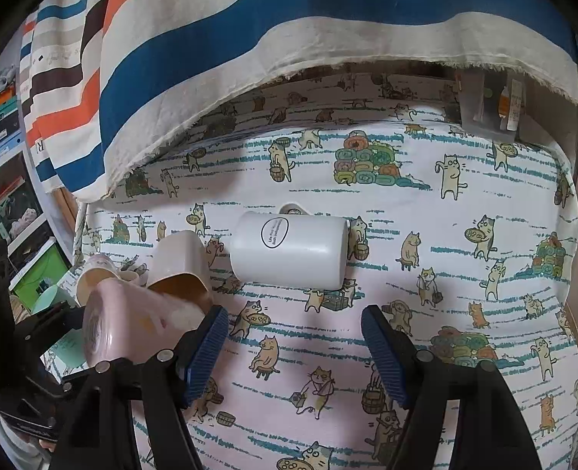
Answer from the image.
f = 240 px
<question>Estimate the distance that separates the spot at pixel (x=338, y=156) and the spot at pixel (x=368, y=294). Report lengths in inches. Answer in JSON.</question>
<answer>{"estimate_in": 6.0}</answer>
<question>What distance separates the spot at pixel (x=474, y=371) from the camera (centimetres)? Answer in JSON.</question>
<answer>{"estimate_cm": 5.8}</answer>
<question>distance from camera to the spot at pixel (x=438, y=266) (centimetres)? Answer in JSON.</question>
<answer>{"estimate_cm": 22.9}</answer>
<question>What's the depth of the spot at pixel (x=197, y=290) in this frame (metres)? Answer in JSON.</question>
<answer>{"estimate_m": 0.240}</answer>
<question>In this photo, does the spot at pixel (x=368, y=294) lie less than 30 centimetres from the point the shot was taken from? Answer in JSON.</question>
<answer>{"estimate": true}</answer>
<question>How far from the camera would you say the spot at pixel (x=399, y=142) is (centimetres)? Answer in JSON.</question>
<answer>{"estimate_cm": 21.2}</answer>
